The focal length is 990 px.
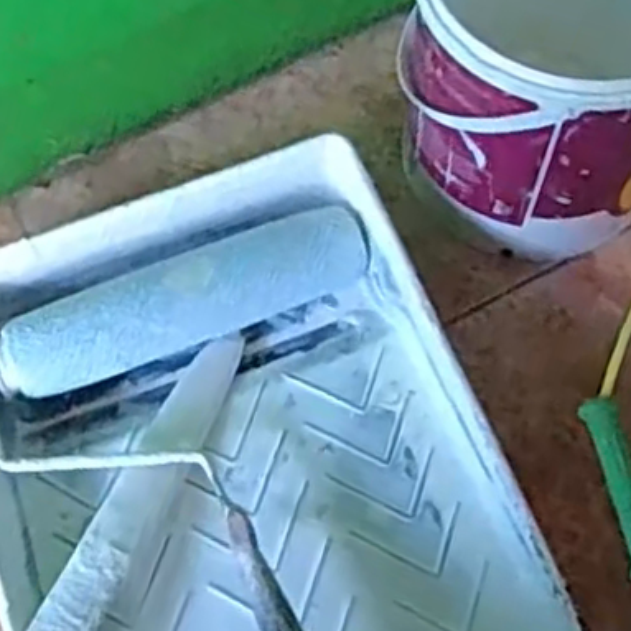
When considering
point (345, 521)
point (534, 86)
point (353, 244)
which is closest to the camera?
point (534, 86)

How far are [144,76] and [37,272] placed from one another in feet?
0.546

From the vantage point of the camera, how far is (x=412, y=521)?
572 mm

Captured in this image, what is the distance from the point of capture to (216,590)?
1.831 feet

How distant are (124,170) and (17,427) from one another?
205mm

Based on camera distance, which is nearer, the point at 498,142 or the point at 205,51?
the point at 498,142

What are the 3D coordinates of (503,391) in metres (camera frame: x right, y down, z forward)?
(0.122, 0.049, 0.647)

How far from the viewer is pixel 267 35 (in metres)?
0.714

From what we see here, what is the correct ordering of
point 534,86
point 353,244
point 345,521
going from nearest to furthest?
point 534,86 < point 345,521 < point 353,244

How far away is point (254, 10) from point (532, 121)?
24.5 cm

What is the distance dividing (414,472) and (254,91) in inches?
12.61

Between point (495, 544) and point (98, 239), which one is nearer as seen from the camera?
point (495, 544)

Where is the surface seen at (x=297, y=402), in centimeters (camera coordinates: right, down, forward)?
(-1.1, 5.4, 60.9)

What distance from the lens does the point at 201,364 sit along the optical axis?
24.59 inches

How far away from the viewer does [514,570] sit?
53.4 cm

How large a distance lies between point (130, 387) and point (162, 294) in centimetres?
7.4

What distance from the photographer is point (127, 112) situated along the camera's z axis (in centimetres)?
71.1

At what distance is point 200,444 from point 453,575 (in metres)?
0.168

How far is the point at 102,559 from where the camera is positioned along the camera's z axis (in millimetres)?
536

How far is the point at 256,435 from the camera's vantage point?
0.602 metres

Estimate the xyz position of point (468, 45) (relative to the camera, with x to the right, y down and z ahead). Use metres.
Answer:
(0.082, -0.145, 0.532)

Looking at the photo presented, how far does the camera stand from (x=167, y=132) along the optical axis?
730 mm

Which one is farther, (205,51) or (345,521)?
(205,51)
